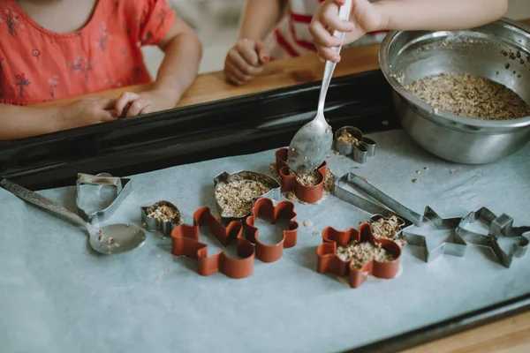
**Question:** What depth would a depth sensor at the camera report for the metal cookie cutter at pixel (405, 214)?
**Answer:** 30.2 inches

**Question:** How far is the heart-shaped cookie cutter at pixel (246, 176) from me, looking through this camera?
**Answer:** 31.5 inches

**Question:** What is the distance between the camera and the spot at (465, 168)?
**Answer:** 32.2 inches

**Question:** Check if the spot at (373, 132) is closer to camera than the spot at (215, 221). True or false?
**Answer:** False

